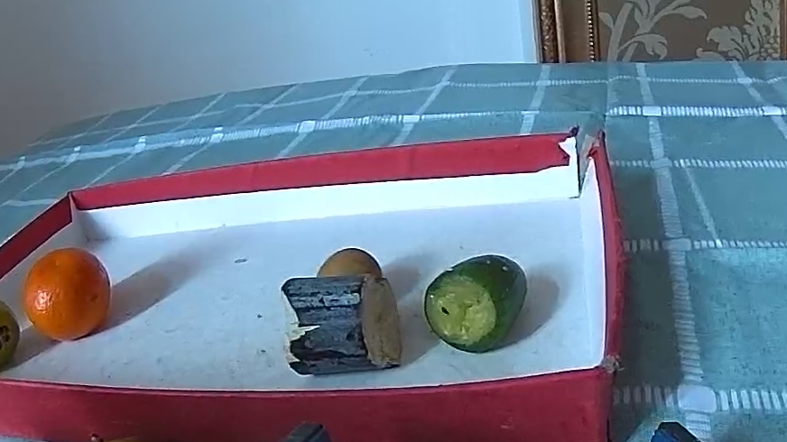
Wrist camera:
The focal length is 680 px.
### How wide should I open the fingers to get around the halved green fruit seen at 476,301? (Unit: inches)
Approximately 1.2 inches.

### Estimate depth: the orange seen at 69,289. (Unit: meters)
Approximately 0.256 meters.

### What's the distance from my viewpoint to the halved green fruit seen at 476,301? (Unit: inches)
Approximately 8.9 inches.

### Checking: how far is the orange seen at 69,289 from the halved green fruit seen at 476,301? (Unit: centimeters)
Approximately 18.3 centimeters.

